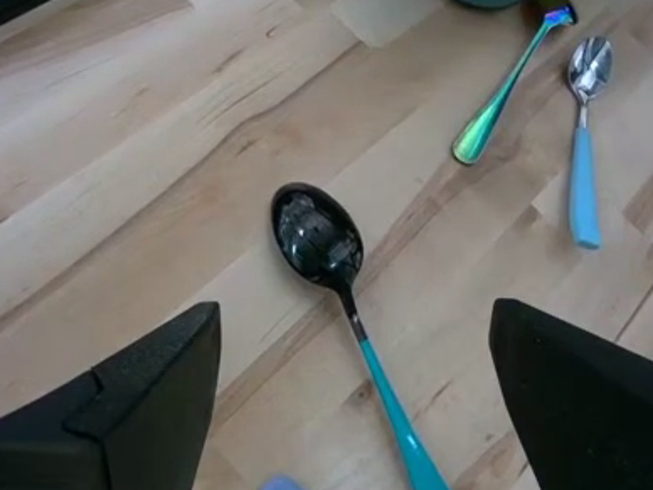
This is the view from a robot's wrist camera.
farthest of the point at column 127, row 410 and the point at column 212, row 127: The point at column 212, row 127.
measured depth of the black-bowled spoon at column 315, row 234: 0.276m.
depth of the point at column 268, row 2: 0.331m.
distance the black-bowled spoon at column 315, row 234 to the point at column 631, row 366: 0.206m.
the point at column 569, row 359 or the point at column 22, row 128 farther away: The point at column 22, row 128.
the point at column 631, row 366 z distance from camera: 0.078m.
